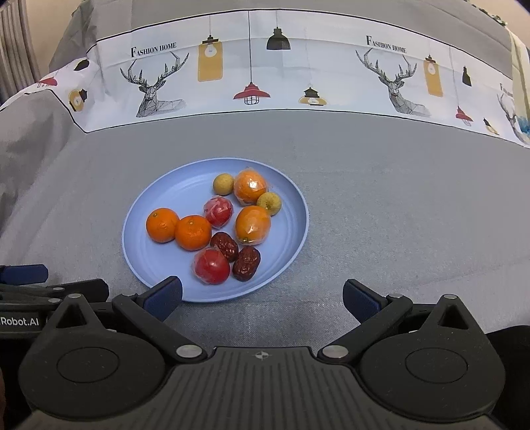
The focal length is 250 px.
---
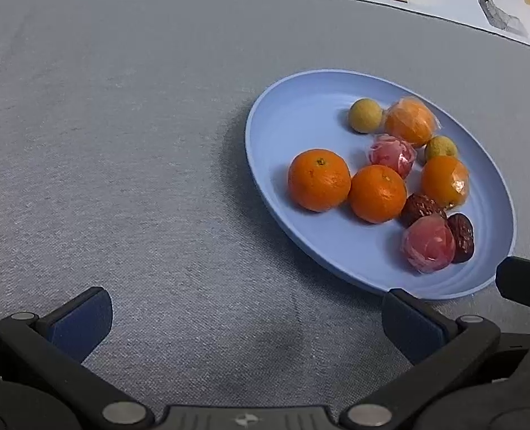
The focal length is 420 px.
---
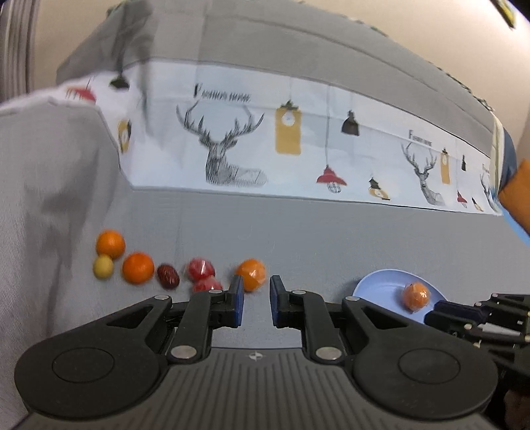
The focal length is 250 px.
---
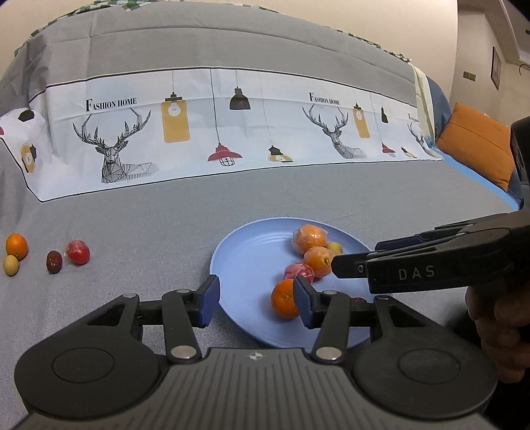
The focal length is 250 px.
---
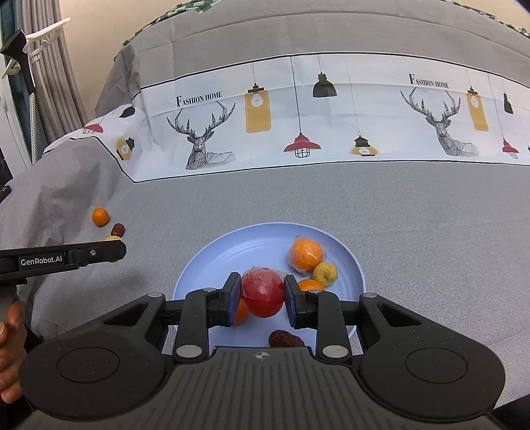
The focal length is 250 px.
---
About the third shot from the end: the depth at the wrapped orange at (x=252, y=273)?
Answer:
About 27.2 centimeters
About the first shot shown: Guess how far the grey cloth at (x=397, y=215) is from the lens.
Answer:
About 28.1 centimeters
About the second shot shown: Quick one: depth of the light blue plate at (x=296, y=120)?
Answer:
About 29.7 centimeters
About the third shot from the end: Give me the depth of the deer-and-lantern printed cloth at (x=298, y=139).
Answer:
About 54.0 centimeters
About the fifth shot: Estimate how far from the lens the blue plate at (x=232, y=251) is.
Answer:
About 31.6 centimeters
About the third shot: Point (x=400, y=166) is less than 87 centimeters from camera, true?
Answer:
Yes
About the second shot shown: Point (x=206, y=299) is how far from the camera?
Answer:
About 20.7 centimeters
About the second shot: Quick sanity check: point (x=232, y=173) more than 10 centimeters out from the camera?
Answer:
Yes
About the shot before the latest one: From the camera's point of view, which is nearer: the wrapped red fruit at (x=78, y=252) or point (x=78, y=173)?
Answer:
The wrapped red fruit at (x=78, y=252)
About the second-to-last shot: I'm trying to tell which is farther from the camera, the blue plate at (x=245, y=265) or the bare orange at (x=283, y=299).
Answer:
The blue plate
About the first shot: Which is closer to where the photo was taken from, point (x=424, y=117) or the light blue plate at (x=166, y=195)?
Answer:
The light blue plate at (x=166, y=195)
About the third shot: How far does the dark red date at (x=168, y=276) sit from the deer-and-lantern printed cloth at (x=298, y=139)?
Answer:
About 42.5 centimeters
